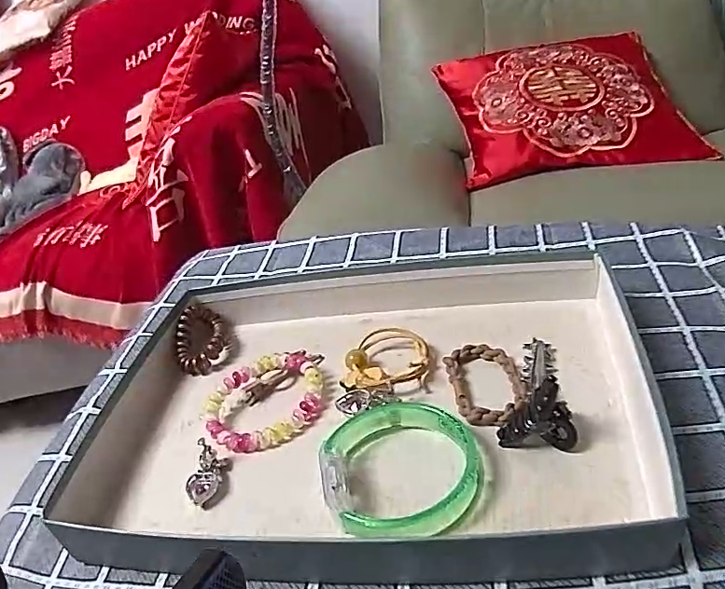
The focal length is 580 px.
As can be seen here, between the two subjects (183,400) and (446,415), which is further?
(183,400)

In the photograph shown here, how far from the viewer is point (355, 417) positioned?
27.3 centimetres

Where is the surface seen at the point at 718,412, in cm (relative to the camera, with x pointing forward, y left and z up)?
(24.5, -17.8, -5.6)

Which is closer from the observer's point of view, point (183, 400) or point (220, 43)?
point (183, 400)

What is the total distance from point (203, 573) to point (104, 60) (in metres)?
1.69

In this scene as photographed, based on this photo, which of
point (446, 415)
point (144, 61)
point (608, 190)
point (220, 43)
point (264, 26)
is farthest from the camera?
point (144, 61)

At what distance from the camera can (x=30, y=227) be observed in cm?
119.7

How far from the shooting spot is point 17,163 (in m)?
1.49

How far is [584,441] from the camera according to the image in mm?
248

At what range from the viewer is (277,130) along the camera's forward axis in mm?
907

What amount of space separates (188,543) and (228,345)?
18.7 centimetres

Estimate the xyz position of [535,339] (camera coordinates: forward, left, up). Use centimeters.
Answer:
(31.3, -9.7, -2.5)

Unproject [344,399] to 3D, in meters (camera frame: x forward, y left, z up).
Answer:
(0.303, 0.010, -0.055)

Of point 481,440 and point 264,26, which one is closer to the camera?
point 481,440

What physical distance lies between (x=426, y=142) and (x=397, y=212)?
0.46 meters

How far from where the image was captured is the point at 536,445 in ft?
0.83

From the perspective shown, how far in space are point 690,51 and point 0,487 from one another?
1891 millimetres

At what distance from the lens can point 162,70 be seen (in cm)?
142.4

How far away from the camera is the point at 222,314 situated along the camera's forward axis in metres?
0.41

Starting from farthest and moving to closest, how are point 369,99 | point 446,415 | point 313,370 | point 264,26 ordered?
point 369,99 > point 264,26 > point 313,370 > point 446,415

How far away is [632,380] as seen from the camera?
26.1 centimetres

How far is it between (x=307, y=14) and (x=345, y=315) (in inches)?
57.06

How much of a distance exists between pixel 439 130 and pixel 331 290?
813 millimetres
